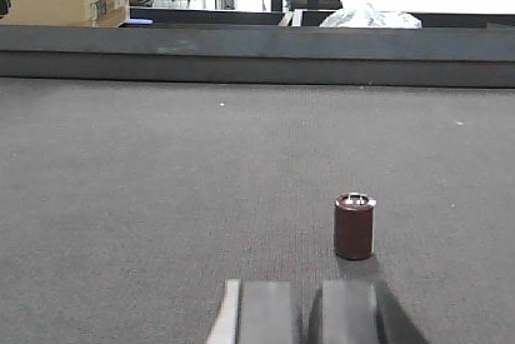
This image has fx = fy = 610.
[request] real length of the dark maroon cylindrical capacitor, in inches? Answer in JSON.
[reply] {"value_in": 1.9}
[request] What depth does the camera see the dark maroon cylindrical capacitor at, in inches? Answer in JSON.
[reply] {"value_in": 17.0}
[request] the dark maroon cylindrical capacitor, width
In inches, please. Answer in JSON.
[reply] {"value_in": 1.1}
